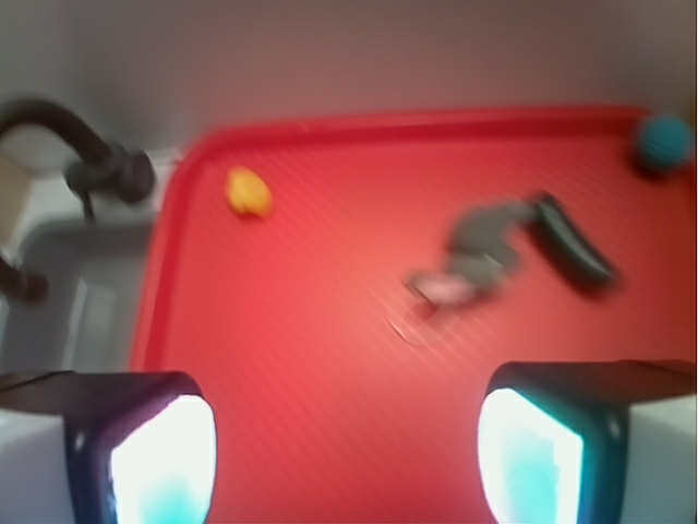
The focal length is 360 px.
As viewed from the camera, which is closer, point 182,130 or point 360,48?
point 360,48

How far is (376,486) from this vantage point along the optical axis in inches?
8.23

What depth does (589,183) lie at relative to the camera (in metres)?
0.251

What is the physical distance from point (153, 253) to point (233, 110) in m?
0.130

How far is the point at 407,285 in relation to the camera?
24.6 centimetres

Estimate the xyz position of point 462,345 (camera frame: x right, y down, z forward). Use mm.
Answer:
(84, 50, 228)

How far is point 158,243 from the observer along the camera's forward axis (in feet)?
0.889

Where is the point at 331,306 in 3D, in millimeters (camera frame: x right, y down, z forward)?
(-1, 27, 249)

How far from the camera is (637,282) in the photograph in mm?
223

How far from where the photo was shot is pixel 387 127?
0.278 meters

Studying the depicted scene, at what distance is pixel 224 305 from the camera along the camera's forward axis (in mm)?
262

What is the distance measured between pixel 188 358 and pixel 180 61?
21.3cm

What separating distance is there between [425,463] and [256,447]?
10.6cm

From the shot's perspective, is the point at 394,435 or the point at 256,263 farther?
the point at 256,263

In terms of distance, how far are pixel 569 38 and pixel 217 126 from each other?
0.883 ft

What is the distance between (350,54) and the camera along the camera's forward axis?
243 mm

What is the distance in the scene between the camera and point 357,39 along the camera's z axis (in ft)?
0.769

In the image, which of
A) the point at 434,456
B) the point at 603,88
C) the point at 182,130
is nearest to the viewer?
the point at 434,456

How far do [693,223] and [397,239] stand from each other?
0.214 metres

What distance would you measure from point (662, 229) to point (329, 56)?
0.862ft

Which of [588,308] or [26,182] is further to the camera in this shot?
[26,182]

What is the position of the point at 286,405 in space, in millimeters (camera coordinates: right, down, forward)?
(-30, 90, 233)

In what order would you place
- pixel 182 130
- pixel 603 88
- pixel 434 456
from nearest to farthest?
pixel 434 456, pixel 603 88, pixel 182 130
